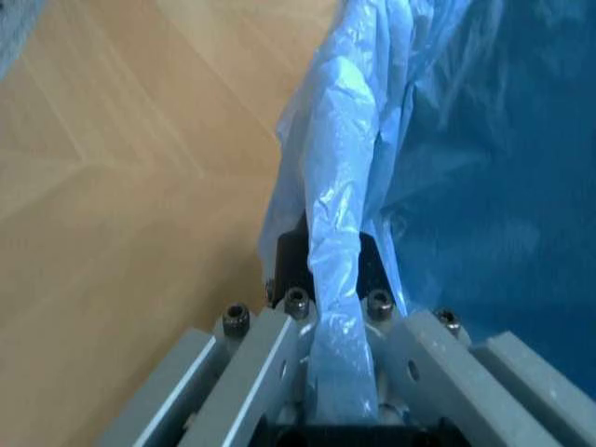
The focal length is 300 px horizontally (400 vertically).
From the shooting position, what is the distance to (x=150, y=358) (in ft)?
1.345

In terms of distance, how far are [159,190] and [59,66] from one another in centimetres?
32.8

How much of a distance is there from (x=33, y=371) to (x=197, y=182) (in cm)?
29.7

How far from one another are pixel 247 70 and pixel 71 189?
1.241 ft

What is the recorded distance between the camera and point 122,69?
62.0cm

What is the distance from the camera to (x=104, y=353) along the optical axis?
1.332ft

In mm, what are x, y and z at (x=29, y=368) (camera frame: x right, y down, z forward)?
(-348, 140, 390)

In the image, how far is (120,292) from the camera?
44.0cm

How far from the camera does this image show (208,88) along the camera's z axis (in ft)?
2.048

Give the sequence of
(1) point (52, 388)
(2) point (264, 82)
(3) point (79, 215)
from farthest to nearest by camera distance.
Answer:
1. (2) point (264, 82)
2. (3) point (79, 215)
3. (1) point (52, 388)

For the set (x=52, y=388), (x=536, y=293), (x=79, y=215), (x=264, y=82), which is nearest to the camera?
(x=536, y=293)

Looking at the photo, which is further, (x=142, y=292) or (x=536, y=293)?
(x=142, y=292)

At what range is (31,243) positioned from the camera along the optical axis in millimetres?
456

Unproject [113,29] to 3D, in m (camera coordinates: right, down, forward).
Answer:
(-0.407, -0.328, 0.666)

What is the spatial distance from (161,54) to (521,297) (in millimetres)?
705

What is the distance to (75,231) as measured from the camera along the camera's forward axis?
1.543 feet

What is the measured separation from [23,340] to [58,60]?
0.441 m

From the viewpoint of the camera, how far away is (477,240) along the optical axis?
0.729 feet

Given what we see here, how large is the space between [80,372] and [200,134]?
1.132 feet

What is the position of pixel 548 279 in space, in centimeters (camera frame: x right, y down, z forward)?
(16.9, 2.7, 19.7)

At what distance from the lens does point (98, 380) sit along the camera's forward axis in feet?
1.288

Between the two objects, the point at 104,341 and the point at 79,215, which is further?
the point at 79,215
